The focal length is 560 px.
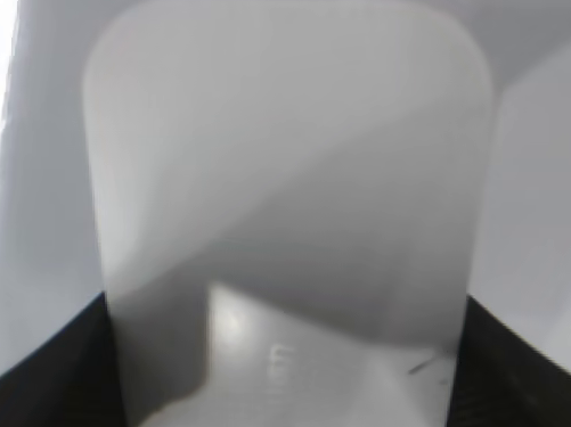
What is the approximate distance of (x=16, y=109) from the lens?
0.181m

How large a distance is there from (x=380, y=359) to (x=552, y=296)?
0.359 ft

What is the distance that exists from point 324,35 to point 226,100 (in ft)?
0.055

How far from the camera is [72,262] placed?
0.200 meters

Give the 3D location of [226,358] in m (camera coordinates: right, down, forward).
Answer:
(-0.010, 0.025, 0.097)

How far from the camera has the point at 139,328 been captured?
0.097 metres

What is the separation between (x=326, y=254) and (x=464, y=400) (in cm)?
3.5

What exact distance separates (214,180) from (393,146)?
2.8cm

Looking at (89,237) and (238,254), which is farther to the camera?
(89,237)

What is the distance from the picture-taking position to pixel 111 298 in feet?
0.314

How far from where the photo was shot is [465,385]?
9.4 centimetres

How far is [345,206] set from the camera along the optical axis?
86 millimetres

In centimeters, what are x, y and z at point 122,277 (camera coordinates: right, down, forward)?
(-2.7, 1.1, 9.3)

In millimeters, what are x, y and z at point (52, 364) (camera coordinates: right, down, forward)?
(-35, 23, 86)

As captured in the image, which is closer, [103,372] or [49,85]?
[103,372]

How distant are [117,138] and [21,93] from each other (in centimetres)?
11.5

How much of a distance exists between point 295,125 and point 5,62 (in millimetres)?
134

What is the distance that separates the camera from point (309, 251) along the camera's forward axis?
3.49 inches

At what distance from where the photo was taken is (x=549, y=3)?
0.152m

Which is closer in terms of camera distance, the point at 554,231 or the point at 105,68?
the point at 105,68

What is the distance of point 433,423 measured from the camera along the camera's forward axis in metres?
0.105
